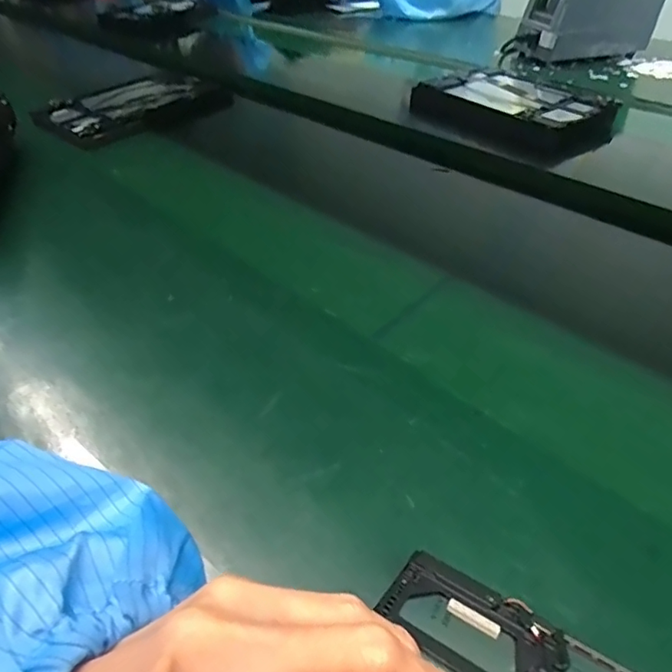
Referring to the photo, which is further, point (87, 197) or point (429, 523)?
point (87, 197)

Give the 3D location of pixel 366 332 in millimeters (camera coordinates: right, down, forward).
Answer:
(24, -3, 401)

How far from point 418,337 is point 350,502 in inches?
6.23

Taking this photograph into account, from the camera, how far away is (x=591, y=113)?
2.160ft

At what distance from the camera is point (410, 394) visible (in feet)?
1.130

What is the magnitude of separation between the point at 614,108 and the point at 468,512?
64.4cm

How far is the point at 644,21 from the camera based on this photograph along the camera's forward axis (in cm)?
87.8

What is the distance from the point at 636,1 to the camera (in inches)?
33.77

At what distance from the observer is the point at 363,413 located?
325mm

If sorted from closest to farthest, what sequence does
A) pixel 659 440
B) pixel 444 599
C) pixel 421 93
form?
pixel 444 599, pixel 659 440, pixel 421 93

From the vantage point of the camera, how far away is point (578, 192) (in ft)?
3.325

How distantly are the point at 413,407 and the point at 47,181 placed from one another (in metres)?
0.550

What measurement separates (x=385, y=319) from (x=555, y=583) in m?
0.223

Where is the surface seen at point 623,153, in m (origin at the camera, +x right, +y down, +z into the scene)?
(0.535, -0.340, 0.960)

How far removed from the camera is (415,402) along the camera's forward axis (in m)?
0.339

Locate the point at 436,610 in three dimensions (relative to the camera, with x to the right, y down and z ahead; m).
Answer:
(0.037, 0.102, 0.192)

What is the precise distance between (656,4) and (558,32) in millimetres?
175

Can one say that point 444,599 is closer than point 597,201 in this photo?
Yes

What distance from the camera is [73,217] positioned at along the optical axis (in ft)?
2.280

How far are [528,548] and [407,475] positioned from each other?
72 mm

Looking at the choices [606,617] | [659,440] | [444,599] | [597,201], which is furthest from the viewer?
[597,201]

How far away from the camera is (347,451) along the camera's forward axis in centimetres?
30.6

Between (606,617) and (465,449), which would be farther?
(465,449)
